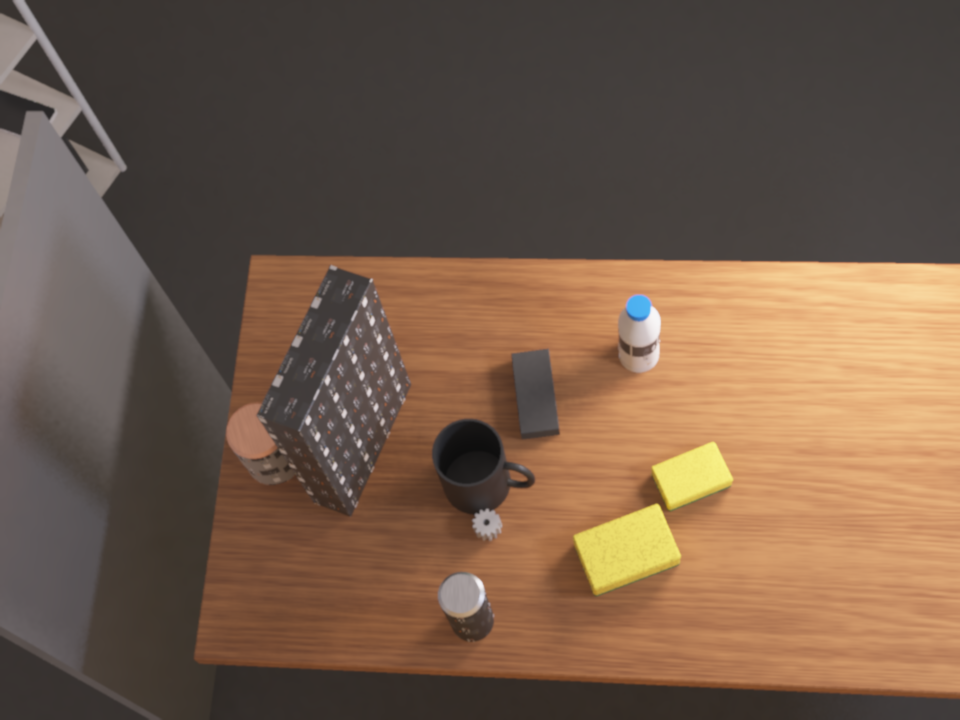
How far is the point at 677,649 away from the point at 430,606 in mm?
303

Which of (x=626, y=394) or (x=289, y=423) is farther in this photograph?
(x=626, y=394)

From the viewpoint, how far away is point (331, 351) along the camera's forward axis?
1593 millimetres

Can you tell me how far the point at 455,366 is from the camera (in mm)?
1911

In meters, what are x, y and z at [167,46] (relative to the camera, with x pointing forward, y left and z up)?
(2.991, 0.641, 0.643)

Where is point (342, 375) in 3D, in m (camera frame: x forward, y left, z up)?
(1.634, 0.154, -0.017)

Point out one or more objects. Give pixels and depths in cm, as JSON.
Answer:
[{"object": "sponge", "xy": [691, 476], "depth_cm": 179.3}, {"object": "box", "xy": [337, 391], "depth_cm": 163.5}]

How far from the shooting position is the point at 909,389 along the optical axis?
1.84 meters

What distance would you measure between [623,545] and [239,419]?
493 millimetres

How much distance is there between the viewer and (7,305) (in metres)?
1.64

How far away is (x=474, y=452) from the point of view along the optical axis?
1.86 metres

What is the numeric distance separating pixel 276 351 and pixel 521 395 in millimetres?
340

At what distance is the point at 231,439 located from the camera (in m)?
1.78

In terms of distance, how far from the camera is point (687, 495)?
1.78 m

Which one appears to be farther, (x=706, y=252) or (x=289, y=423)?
(x=706, y=252)

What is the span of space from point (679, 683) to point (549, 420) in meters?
0.36

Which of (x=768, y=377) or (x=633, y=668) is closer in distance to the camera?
(x=633, y=668)

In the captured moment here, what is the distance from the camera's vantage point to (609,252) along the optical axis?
8.870ft
